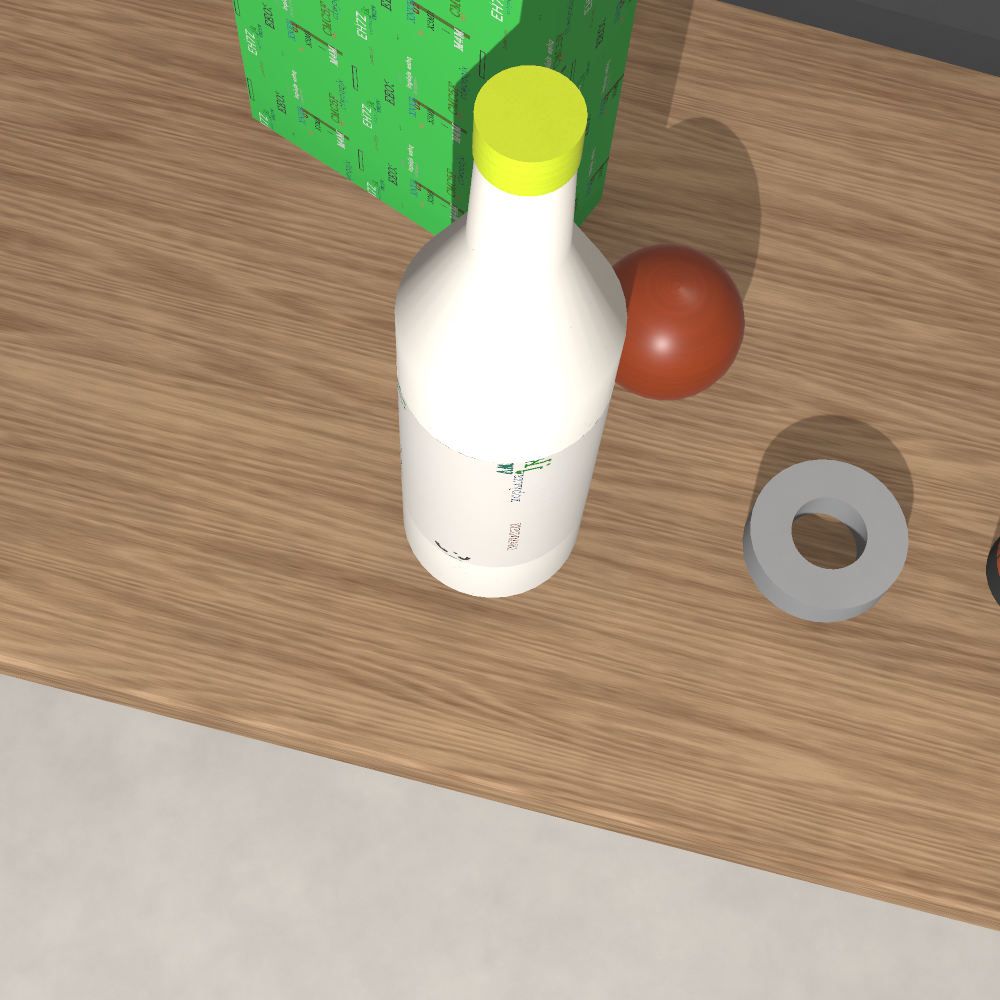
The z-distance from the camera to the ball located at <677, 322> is 693 mm.
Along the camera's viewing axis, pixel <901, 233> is 785 mm out.
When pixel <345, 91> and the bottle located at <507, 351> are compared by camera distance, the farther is pixel <345, 91>.
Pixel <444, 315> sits 524 mm from the camera.
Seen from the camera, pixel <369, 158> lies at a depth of 753 mm.
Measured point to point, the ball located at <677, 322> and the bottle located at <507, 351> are 189 mm apart.
